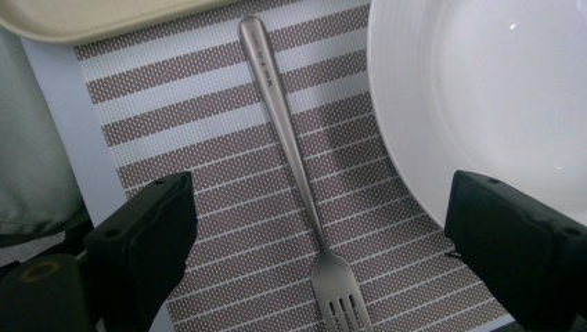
Tell me which of pixel (38, 108) and pixel (280, 255) sits nearer to the lens. pixel (280, 255)
Depth to pixel (278, 293), please. (Unit: cm) Number only. 16.7
The plate at (485, 97) is how far from the camera? (Unit: cm) Number only. 16.4
please estimate depth for the fork at (290, 139)
(Unit: cm) Number only. 15.8
